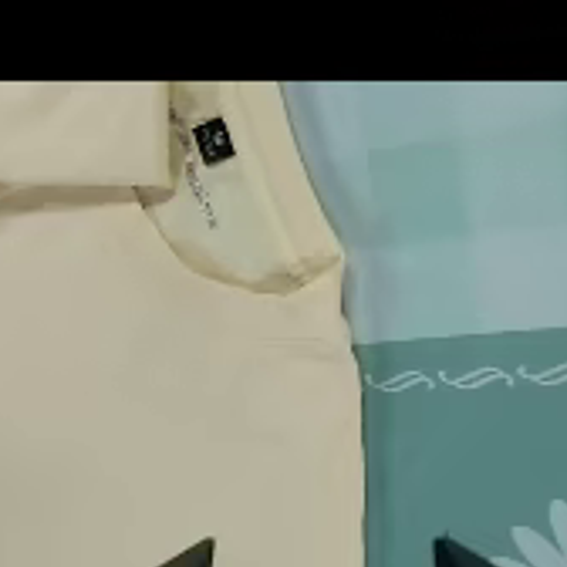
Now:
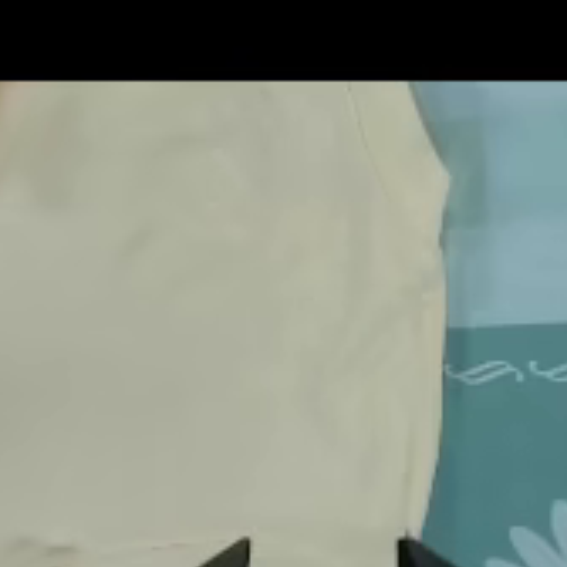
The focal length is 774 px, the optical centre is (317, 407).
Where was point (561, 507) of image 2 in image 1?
[559, 507]
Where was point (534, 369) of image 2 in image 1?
[523, 374]
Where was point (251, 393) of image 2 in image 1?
[263, 406]
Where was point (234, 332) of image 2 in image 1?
[244, 350]
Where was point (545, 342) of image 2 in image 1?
[531, 349]
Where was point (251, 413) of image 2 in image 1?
[264, 425]
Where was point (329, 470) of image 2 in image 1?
[338, 477]
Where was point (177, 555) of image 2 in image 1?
hidden
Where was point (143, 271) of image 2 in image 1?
[159, 297]
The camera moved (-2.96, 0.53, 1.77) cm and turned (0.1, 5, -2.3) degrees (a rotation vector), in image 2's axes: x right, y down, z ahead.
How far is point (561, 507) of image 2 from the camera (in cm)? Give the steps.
Match in image 1: (559, 507)
Lens distortion: small
Without the rotation = (559, 507) rotated by (-0.1, -5, 2.3) degrees = (483, 514)
Parallax in x = 483 - 561 = -78 px
Pixels from centre = 483 - 317 = 166 px
Depth = (focal length · move right - pixels from centre · move ahead) / parallax = (774 · (-2.96) - 166 · 1.77) / (-78) = (-2291.04 - 293.82) / (-78) = -2584.86 / (-78) = 33.1 cm
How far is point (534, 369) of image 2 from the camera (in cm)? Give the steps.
Match in image 1: (523, 374)
Lens distortion: small
Without the rotation = (523, 374) rotated by (-0.1, -5, 2.3) degrees = (453, 383)
Parallax in x = 453 - 534 = -81 px
Pixels from centre = 453 - 317 = 136 px
Depth = (focal length · move right - pixels from centre · move ahead) / parallax = (774 · (-2.96) - 136 · 1.77) / (-81) = (-2291.04 - 240.72) / (-81) = -2531.76 / (-81) = 31.3 cm
